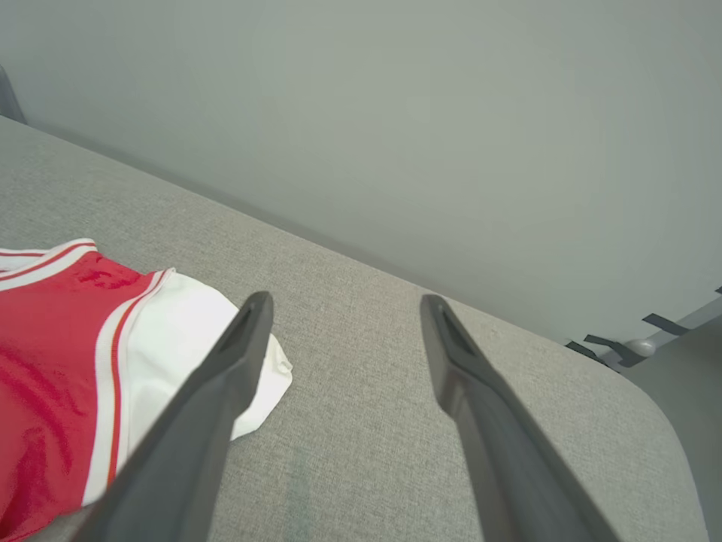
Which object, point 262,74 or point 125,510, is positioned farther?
point 262,74

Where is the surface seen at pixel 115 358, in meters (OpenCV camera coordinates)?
(-0.149, 0.053, 0.211)

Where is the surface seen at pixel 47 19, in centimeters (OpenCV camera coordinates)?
(-44.3, -35.7, 46.6)

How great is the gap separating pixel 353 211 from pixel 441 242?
0.139 m

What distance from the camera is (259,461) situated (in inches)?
8.45

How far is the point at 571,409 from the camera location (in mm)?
324

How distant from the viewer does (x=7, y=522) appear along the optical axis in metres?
0.155

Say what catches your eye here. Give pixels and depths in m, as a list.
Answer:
- plain wall (380, 113): 0.440 m
- garment (2, 338): 0.199 m

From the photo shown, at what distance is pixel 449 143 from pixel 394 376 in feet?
0.965

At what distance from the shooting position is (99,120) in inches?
22.48

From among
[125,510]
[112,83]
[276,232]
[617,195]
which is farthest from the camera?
[112,83]

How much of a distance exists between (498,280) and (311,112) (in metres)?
0.364

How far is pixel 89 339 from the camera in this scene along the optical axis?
21.1cm

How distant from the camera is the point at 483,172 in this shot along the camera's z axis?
0.460m

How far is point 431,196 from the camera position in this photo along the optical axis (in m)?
0.504

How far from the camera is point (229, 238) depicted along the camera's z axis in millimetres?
326

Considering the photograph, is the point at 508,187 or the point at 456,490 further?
the point at 508,187

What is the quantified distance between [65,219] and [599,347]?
73.1cm
